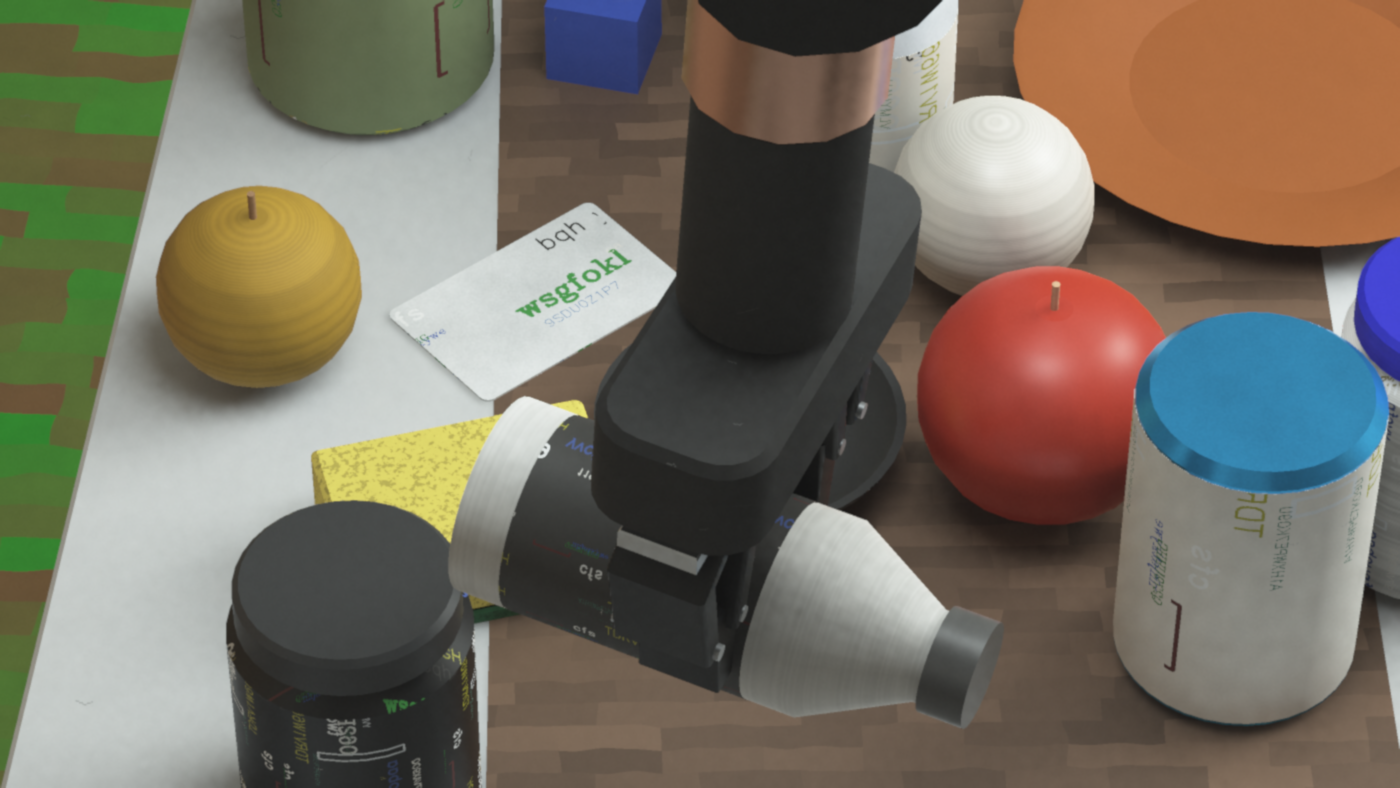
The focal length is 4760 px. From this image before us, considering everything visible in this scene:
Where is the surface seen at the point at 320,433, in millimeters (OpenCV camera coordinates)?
(-122, 13, 1528)

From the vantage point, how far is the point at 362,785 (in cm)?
135.4

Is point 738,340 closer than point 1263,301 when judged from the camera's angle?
Yes

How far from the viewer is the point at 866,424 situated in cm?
151.8

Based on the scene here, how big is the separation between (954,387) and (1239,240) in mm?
174

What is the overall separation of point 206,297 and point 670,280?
164mm

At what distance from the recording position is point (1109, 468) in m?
1.46

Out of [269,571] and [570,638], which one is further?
[570,638]

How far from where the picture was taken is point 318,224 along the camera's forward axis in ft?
4.98

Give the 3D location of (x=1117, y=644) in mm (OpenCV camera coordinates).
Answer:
(128, 77, 1454)

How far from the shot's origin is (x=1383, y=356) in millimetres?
1414

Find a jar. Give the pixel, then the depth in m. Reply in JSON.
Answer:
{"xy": [352, 654], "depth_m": 1.324}

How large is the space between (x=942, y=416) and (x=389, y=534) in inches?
7.85

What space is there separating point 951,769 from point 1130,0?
354mm

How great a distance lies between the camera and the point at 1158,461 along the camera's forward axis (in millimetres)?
1379

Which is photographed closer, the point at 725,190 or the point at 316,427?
the point at 725,190

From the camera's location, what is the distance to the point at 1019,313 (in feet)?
4.79

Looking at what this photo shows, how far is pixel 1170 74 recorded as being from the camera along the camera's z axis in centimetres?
164.6

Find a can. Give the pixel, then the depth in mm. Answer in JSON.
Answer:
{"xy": [1248, 516], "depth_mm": 1371}
